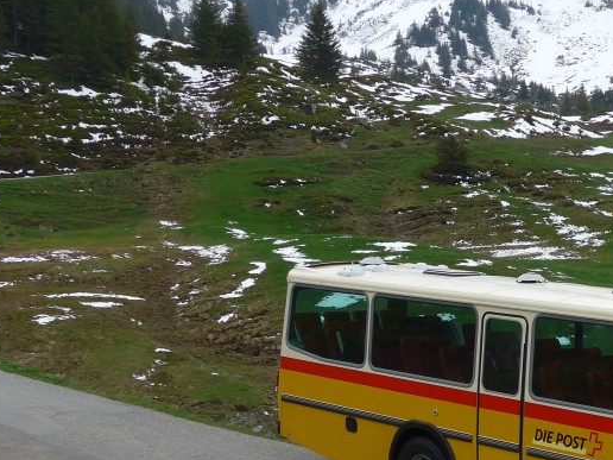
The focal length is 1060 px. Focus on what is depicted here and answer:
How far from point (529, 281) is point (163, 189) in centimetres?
5378

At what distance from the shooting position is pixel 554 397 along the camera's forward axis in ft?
49.6

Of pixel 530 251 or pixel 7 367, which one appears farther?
pixel 530 251

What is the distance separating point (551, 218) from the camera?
59.4 metres

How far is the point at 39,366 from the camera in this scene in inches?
1246

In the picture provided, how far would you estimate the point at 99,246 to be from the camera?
5155 centimetres

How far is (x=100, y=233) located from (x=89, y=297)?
1669 centimetres

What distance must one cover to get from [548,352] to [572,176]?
58826 mm

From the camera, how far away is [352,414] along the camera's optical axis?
18586 millimetres

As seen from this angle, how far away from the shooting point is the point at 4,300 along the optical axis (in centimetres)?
3981

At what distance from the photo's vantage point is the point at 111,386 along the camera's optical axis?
2965 cm

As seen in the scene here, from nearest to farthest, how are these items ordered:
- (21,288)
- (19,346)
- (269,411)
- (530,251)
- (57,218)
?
1. (269,411)
2. (19,346)
3. (21,288)
4. (530,251)
5. (57,218)

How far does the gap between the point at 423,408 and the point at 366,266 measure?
334 centimetres

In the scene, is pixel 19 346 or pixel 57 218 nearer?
pixel 19 346

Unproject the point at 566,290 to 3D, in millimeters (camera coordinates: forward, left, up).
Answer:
(16352, -4096, -939)

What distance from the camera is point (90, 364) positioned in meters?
31.8

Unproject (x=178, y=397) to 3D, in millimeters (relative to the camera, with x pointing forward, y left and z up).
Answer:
(28648, 3365, -4482)

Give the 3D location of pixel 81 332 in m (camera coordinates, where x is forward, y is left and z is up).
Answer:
(34.94, 7.08, -3.31)

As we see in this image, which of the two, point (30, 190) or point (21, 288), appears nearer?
point (21, 288)

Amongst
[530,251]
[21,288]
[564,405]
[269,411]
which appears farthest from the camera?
[530,251]

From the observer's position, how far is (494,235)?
182ft

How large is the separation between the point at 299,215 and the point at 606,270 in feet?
77.3

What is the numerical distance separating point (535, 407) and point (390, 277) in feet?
13.5
